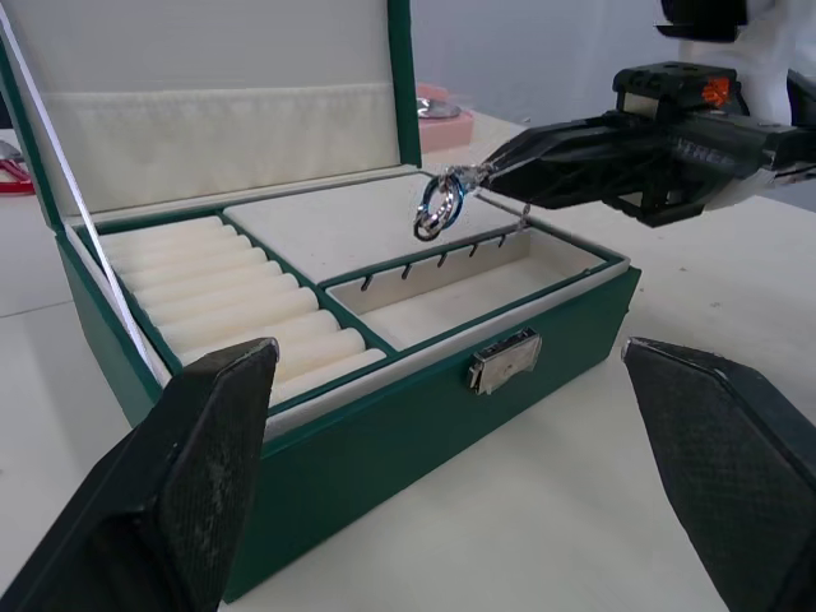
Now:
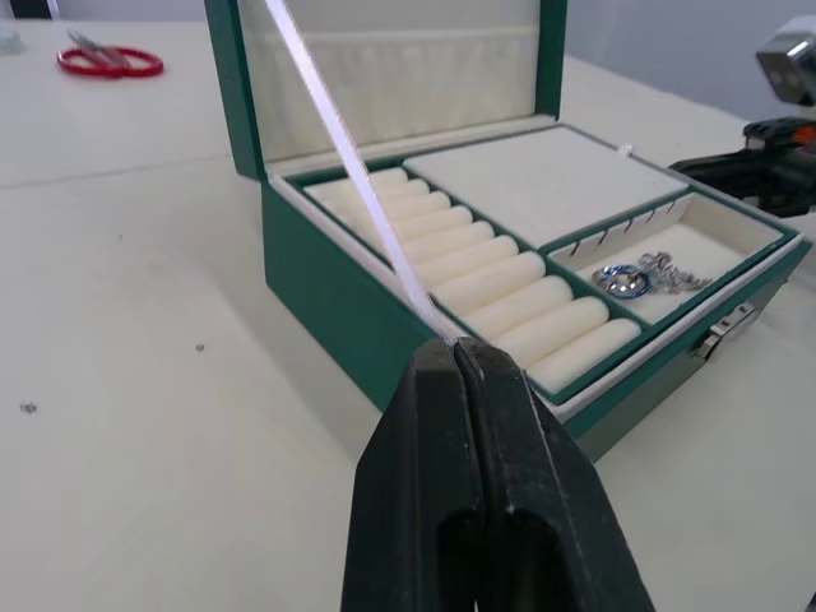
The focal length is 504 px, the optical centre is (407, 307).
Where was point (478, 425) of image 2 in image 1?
on the gripper
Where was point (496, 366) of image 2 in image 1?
on the gripper
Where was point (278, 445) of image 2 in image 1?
out of view
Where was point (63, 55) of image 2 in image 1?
out of view
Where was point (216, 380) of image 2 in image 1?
out of view
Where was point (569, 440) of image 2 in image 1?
on the gripper
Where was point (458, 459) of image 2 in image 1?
on the gripper
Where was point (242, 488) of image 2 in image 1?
out of view
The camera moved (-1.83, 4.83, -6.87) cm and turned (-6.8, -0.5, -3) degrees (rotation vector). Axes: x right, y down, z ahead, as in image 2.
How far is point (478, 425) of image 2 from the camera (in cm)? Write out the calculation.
In image 1: it moves with the camera, so can't triangulate
Depth ≈ 6.7 cm
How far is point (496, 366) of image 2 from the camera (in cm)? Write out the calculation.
In image 1: it moves with the camera, so can't triangulate
Depth ≈ 7.8 cm
